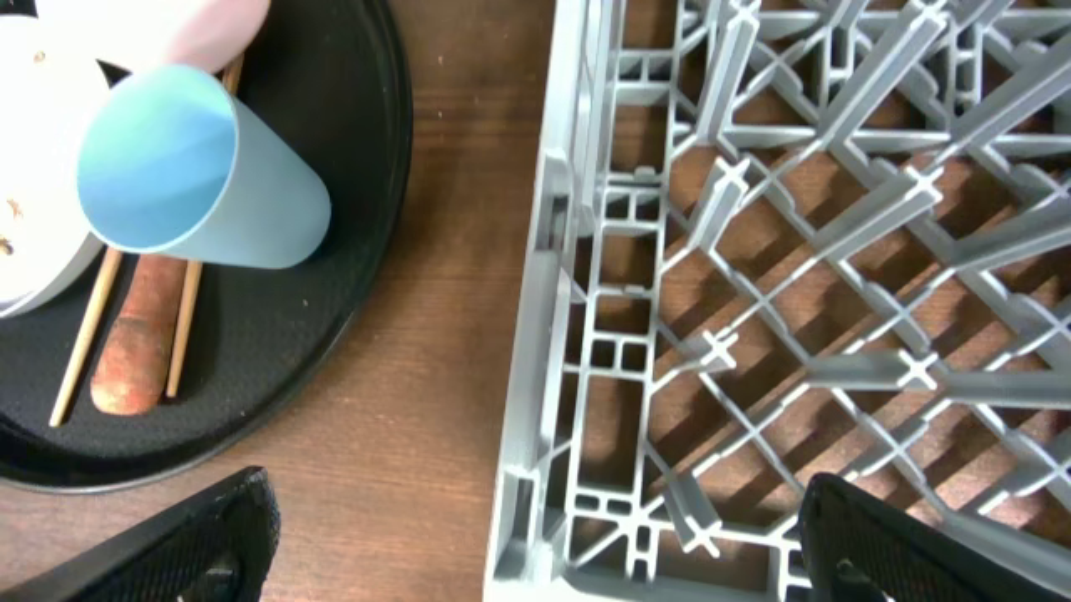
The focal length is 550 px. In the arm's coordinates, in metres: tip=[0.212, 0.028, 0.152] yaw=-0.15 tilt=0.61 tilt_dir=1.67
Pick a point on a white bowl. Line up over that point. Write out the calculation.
White bowl: pixel (54, 84)
Going straight down, the gripper lands at: (590, 431)
Offset right in the picture ≈ -0.326 m
Offset up in the picture ≈ 0.202 m
Picture right, in the arm's axes = (cos(yaw), sin(yaw)) = (cos(-0.15), sin(-0.15)) = (0.989, -0.149)
Picture up, in the arm's axes = (-sin(yaw), cos(yaw)) = (0.149, 0.989)
Move = offset right * picture right + offset up * picture up = -0.326 * (0.989, -0.149) + 0.202 * (0.149, 0.989) = (-0.292, 0.248) m
New position = tip + move = (0.212, 0.028) + (-0.292, 0.248) = (-0.080, 0.276) m
Distance to move = sqrt((-0.292)^2 + 0.248^2) = 0.383 m
Already lined up (within 0.02 m)? 0.383 >= 0.02, so no
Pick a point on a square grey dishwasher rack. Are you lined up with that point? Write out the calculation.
Square grey dishwasher rack: pixel (794, 320)
Going straight down, the gripper lands at: (590, 431)
Offset right in the picture ≈ 0.092 m
Offset up in the picture ≈ 0.050 m
Picture right, in the arm's axes = (cos(yaw), sin(yaw)) = (cos(-0.15), sin(-0.15)) = (0.989, -0.149)
Picture up, in the arm's axes = (-sin(yaw), cos(yaw)) = (0.149, 0.989)
Move = offset right * picture right + offset up * picture up = 0.092 * (0.989, -0.149) + 0.050 * (0.149, 0.989) = (0.098, 0.036) m
New position = tip + move = (0.212, 0.028) + (0.098, 0.036) = (0.310, 0.064) m
Distance to move = sqrt(0.098^2 + 0.036^2) = 0.104 m
Lined up (within 0.02 m)? 0.104 >= 0.02, so no
